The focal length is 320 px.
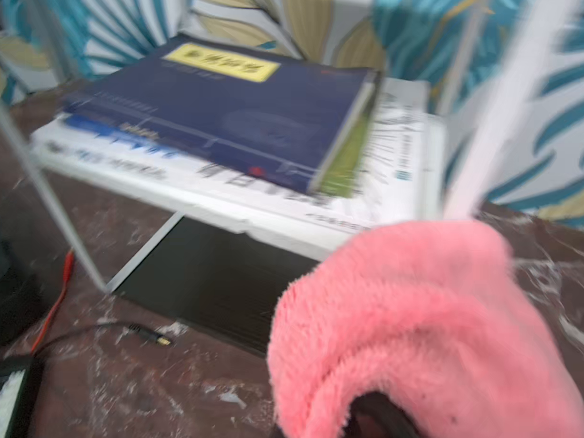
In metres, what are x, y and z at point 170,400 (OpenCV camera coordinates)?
(-0.108, 0.153, 0.293)

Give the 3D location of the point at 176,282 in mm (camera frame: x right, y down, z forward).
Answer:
(-132, 69, 377)

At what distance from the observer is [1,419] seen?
270 mm

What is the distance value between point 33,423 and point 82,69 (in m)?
0.723

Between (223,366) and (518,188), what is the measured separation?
500 mm

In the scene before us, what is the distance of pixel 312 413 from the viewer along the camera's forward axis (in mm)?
74

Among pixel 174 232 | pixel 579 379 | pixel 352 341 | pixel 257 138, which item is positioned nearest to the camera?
pixel 352 341

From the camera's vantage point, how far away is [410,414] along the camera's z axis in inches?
3.27

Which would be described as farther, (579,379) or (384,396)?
(579,379)

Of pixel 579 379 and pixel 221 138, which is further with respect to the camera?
pixel 579 379

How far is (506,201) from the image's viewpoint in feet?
1.680

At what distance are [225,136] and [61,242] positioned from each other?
331mm

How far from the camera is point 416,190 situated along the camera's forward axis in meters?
0.206

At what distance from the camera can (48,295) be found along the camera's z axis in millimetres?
366

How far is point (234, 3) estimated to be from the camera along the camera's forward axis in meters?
0.527

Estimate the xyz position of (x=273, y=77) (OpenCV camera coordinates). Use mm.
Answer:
(-14, -106, 262)

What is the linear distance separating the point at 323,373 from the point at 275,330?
0.018m

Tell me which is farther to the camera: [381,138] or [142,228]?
[142,228]

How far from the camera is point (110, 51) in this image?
2.279 ft

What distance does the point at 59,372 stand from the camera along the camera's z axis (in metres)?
0.311

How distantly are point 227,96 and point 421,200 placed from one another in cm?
15.6

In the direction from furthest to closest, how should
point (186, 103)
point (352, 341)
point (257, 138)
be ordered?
point (186, 103)
point (257, 138)
point (352, 341)

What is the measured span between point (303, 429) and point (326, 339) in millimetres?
19
